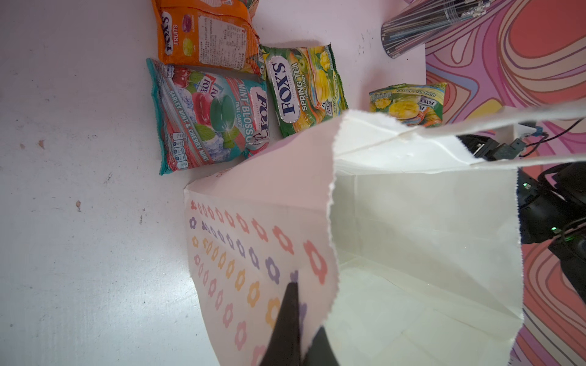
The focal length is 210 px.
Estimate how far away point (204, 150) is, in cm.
24.5
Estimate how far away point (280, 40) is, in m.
0.354
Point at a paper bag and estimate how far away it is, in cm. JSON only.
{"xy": [418, 227], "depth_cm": 23.2}
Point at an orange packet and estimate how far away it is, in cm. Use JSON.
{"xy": [206, 34], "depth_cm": 24.8}
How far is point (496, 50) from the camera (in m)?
0.551
